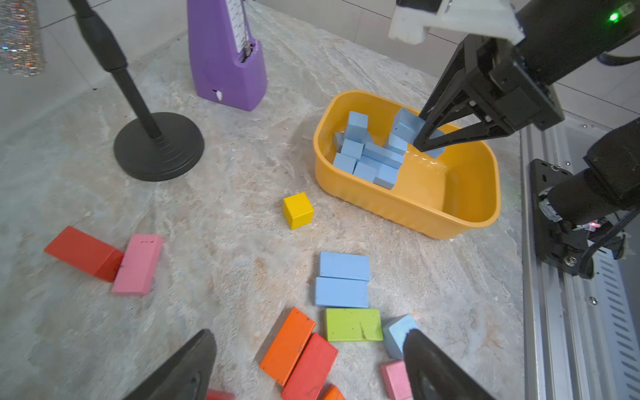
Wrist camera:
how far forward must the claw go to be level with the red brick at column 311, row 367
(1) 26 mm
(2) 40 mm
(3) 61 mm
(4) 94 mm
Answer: (3)
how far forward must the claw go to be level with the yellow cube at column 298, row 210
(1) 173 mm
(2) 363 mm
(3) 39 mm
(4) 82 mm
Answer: (1)
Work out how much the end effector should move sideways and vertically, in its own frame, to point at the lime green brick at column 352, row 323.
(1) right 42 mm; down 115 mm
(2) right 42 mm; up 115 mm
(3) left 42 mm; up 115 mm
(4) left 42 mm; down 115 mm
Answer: (1)
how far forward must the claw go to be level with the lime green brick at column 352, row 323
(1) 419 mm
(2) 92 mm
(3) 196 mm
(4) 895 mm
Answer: (2)
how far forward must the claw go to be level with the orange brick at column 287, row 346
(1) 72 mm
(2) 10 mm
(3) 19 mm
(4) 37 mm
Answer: (1)
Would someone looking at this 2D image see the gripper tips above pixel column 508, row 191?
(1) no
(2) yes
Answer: (1)
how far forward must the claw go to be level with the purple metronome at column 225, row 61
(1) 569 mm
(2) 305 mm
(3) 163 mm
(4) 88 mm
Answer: (2)
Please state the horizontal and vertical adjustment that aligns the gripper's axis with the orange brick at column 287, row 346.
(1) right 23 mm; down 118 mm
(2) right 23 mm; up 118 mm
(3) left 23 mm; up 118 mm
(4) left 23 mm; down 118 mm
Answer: (4)
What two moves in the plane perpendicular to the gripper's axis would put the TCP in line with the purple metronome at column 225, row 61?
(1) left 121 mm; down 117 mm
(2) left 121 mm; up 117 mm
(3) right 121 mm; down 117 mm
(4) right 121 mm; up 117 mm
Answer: (2)
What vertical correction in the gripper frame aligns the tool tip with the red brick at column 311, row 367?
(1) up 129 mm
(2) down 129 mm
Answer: (2)
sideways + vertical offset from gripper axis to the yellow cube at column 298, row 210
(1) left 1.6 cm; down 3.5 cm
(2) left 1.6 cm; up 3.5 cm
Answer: (1)
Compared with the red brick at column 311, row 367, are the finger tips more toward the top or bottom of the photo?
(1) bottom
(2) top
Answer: (2)
